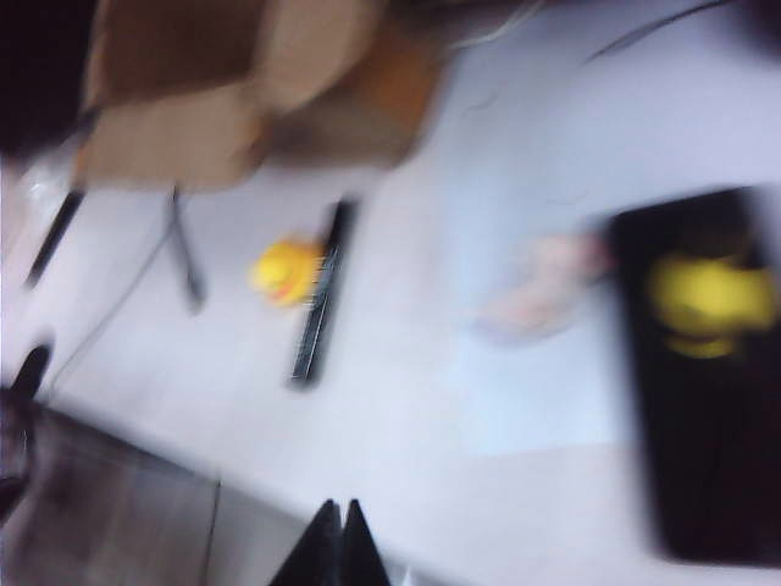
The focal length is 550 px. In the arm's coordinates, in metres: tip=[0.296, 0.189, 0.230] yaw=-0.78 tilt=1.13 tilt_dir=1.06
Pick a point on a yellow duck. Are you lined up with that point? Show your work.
Yellow duck: at (709, 299)
Going straight down, the gripper lands at: (595, 572)
Error right in the image ≈ 0.068 m
Error up in the image ≈ 0.089 m
Image right, in the arm's axes = (cos(yaw), sin(yaw)) = (cos(-0.78), sin(-0.78)) = (0.711, -0.703)
Image up, in the arm's axes = (-sin(yaw), cos(yaw)) = (0.703, 0.711)
Move = error right × image right + error up × image up = 0.068 × (0.711, -0.703) + 0.089 × (0.703, 0.711) = (0.111, 0.015) m
Target = tip + move = (0.296, 0.189) + (0.111, 0.015) = (0.407, 0.204) m
Length of the move = √(0.111² + 0.015²) = 0.112 m
Lined up (within 0.02 m)? 0.112 ≥ 0.02, so no
